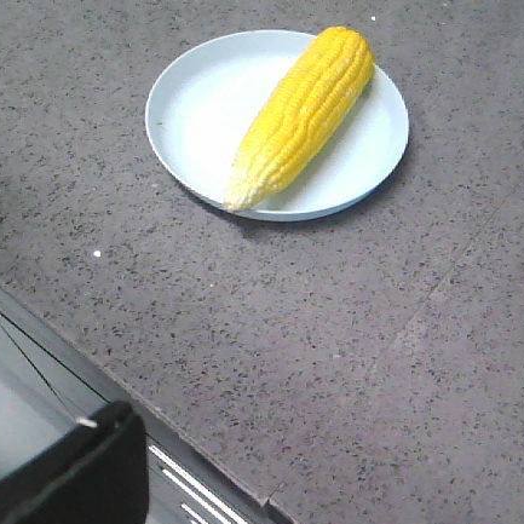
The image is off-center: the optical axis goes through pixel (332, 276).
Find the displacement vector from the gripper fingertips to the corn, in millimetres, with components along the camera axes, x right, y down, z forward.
[-11, -161, 291]
